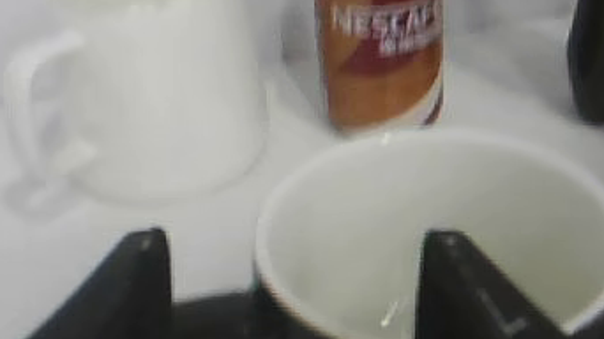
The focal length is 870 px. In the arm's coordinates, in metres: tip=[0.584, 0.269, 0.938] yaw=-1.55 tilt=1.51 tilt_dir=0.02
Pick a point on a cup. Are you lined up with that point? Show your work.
Cup: pixel (449, 216)
Spot straight below the gripper: below the image
Error right in the image ≈ 0.038 m
Error up in the image ≈ 0.085 m
Image right, in the arm's axes = (cos(yaw), sin(yaw)) = (cos(-1.55), sin(-1.55)) = (0.021, -1.000)
Image up, in the arm's axes = (-sin(yaw), cos(yaw)) = (1.000, 0.021)
Move = error right × image right + error up × image up = 0.038 × (0.021, -1.000) + 0.085 × (1.000, 0.021) = (0.086, -0.036) m
Target = tip + move = (0.584, 0.269) + (0.086, -0.036) = (0.670, 0.233) m
Length of the move = √(0.086² + (-0.036)²) = 0.093 m
Lined up (within 0.02 m)? 0.093 ≥ 0.02, so no
